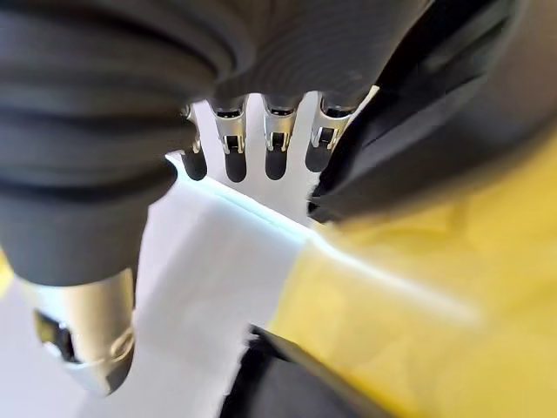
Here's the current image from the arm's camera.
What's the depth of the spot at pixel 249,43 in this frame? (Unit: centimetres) 6.1 cm, roughly.
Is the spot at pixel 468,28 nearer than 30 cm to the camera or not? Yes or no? Yes.
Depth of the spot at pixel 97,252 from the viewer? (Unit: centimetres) 6.7 cm from the camera.
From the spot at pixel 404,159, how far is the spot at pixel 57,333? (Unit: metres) 0.162 m or so.
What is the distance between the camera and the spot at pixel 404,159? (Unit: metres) 0.141 m or so.
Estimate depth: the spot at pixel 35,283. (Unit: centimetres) I'd say 7.2 cm.
